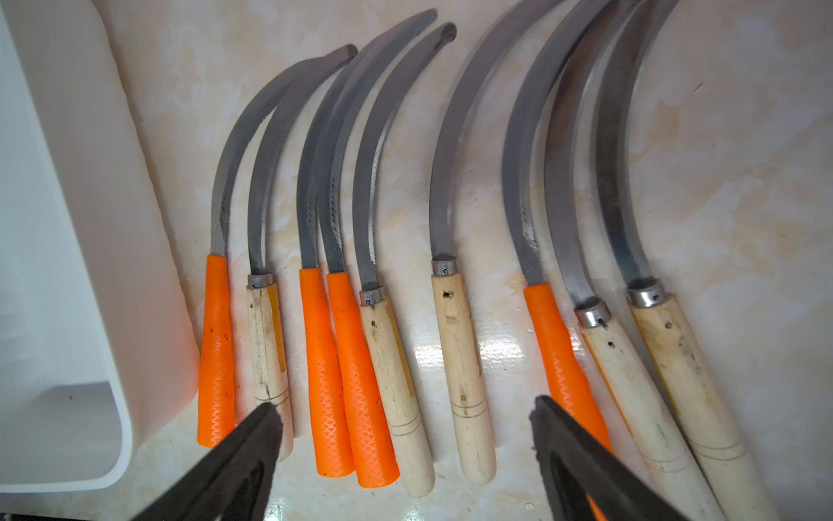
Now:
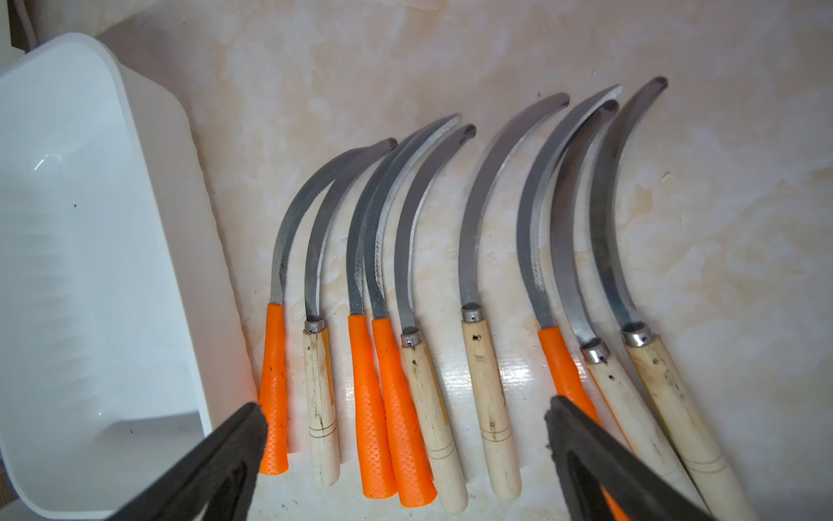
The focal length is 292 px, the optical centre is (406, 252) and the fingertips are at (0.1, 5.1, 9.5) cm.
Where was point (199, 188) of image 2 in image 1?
[122, 114]
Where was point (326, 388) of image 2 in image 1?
[273, 353]
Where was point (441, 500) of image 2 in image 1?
[404, 481]
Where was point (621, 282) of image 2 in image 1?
[630, 228]
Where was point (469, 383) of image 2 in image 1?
[439, 349]
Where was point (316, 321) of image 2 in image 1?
[262, 275]
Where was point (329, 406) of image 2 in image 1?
[278, 373]
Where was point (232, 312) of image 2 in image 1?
[168, 266]
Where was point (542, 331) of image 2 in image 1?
[529, 288]
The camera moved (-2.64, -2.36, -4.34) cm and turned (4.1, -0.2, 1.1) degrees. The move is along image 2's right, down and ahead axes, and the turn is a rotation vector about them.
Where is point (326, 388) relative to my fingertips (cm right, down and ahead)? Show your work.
Same point in image 1: (273, 353)
Lens distortion: small
With the camera's turn undone = (273, 353) rotated by (-4.1, 0.2, -1.1) degrees = (273, 379)
Parallax in x = 273 − 326 = -53 px
Pixels from centre = 273 − 406 = -133 px
Depth = (focal length × move right − pixels from centre × move ahead) / parallax = (292 × (-2.64) − (-133) × (-4.34)) / (-53) = (-770.88 − 577.22) / (-53) = -1348.1 / (-53) = 25.4 cm
Right of the camera ≈ -7.1 cm
Down from the camera ≈ 11.1 cm
Offset = (right, down, depth) − fingertips = (-7.1, 11.1, 25.4) − (0.1, 5.1, 9.5) = (-7.2, 6.0, 15.9) cm
Is that point where the fingertips would close? no
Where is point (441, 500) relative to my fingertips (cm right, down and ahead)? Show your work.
Same point in image 1: (404, 481)
Lens distortion: small
With the camera's turn undone = (404, 481) rotated by (-4.1, 0.2, -1.1) degrees = (410, 517)
Parallax in x = 410 − 441 = -31 px
Pixels from centre = 410 − 406 = 4 px
Depth = (focal length × move right − pixels from centre × move ahead) / parallax = (292 × (-2.64) − 4 × (-4.34)) / (-31) = (-770.88 − (-17.36)) / (-31) = -753.52 / (-31) = 24.3 cm
Right of the camera ≈ 2.9 cm
Down from the camera ≈ 19.3 cm
Offset = (right, down, depth) − fingertips = (2.9, 19.3, 24.3) − (0.1, 5.1, 9.5) = (2.8, 14.2, 14.8) cm
Is that point where the fingertips would close? no
